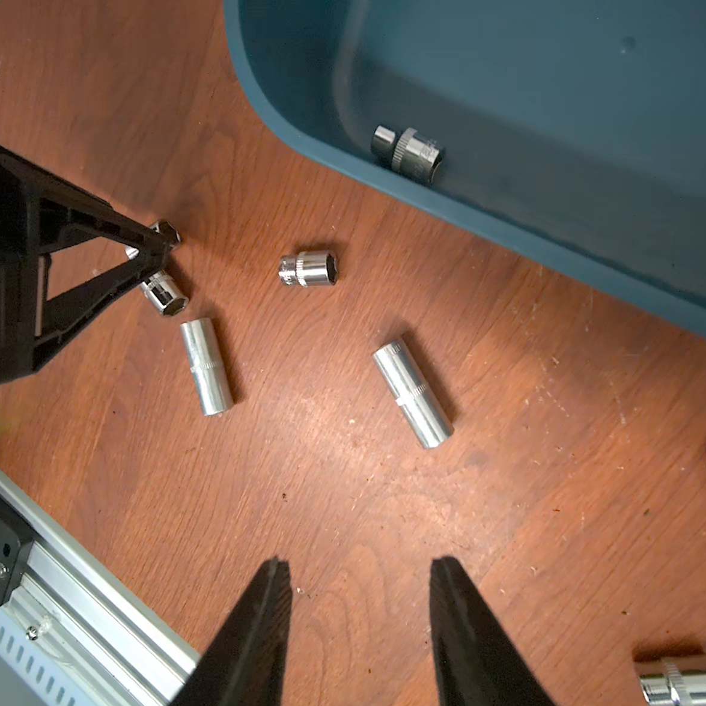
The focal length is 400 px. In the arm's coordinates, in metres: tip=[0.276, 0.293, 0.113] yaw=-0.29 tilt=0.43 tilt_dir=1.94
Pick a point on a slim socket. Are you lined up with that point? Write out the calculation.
Slim socket: pixel (208, 369)
Spot straight below the gripper: (424, 451)
Offset right in the image ≈ -0.114 m
Offset up in the image ≈ 0.029 m
Image right, in the arm's axes = (cos(yaw), sin(yaw)) = (cos(-0.29), sin(-0.29)) = (0.958, -0.286)
Image up, in the arm's axes = (-sin(yaw), cos(yaw)) = (0.286, 0.958)
Move = offset right × image right + offset up × image up = -0.114 × (0.958, -0.286) + 0.029 × (0.286, 0.958) = (-0.101, 0.060) m
Target = tip + move = (0.276, 0.293) + (-0.101, 0.060) = (0.175, 0.353) m
Distance to move = √((-0.101)² + 0.060²) = 0.117 m
Lined up (within 0.02 m)? 0.117 ≥ 0.02, so no
